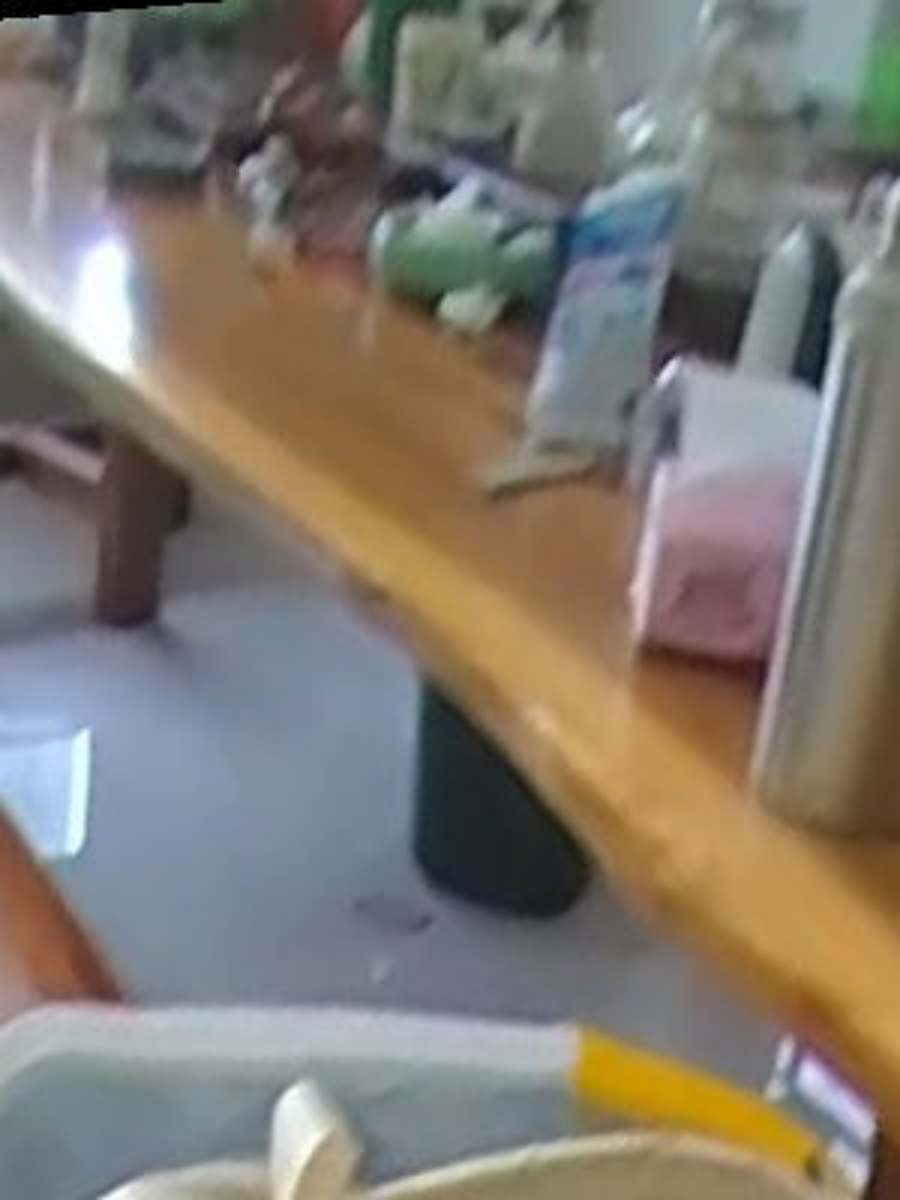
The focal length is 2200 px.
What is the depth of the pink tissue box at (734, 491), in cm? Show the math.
Endpoints: (734, 370), (674, 652)
True span ≈ 15.4 cm
Span in pixels = sqrt((734 - 674)^2 + (652 - 370)^2) = 288 px
Distance from the camera = focal length * true span / span in pixels = 2200 * 15.4 / 288 = 117.6 cm
